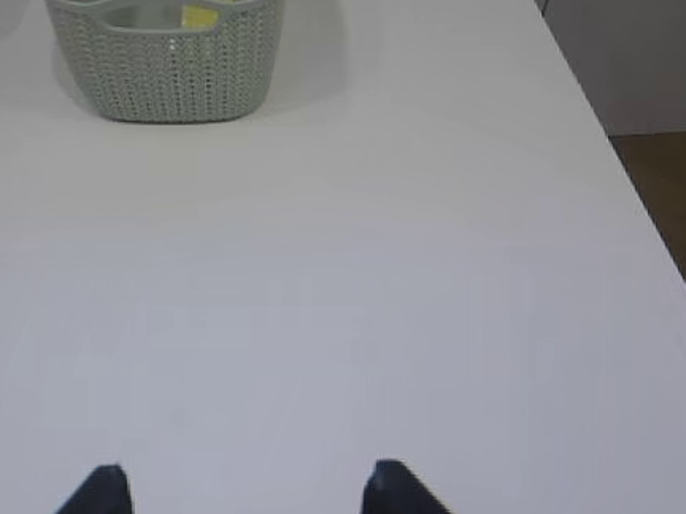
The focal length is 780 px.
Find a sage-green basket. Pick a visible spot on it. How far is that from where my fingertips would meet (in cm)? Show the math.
Where the fingertips would meet: pixel (243, 485), depth ≈ 12.1 cm
Sage-green basket: pixel (146, 67), depth ≈ 48.6 cm
Ahead = object depth − fingertip depth = 48.6 − 12.1 = 36.5 cm
Right of the fingertips ≈ -6.4 cm
Down from the fingertips ≈ -18.4 cm
Straight-line distance = √(ahead² + right² + down²) = √(36.5² + (-6.4)² + (-18.4)²) = 41.4 cm
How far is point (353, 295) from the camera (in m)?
0.43
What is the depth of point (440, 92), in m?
0.55
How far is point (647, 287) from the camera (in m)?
0.44
